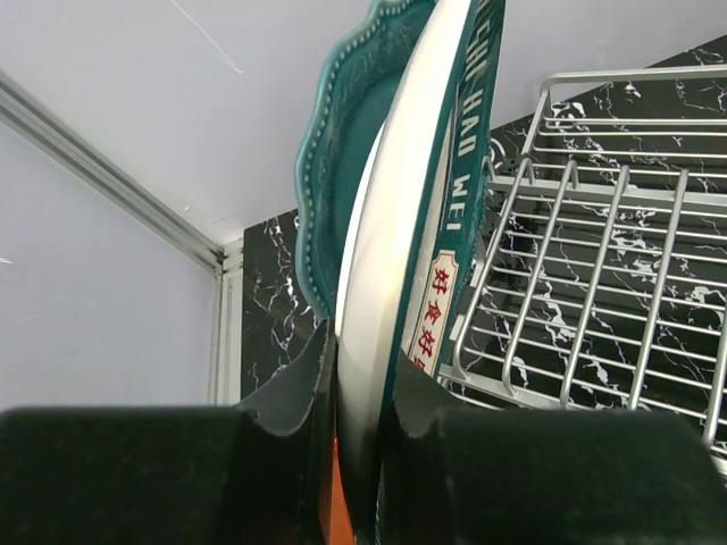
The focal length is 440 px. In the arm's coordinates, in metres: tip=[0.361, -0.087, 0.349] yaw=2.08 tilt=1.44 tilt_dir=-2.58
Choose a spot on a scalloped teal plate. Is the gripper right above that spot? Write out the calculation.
Scalloped teal plate: pixel (331, 159)
Spot straight below the gripper: (500, 475)
Error right in the image ≈ -0.008 m
Error up in the image ≈ 0.076 m
Image right, in the arm's axes = (cos(yaw), sin(yaw)) = (cos(2.08), sin(2.08)) = (-0.487, 0.873)
Image up, in the arm's axes = (-sin(yaw), cos(yaw)) = (-0.873, -0.487)
Move = error right × image right + error up × image up = -0.008 × (-0.487, 0.873) + 0.076 × (-0.873, -0.487) = (-0.062, -0.044) m
New position = tip + move = (0.361, -0.087) + (-0.062, -0.044) = (0.299, -0.131) m
Length of the move = √((-0.062)² + (-0.044)²) = 0.076 m
Lined up (within 0.02 m)? 0.076 ≥ 0.02, so no
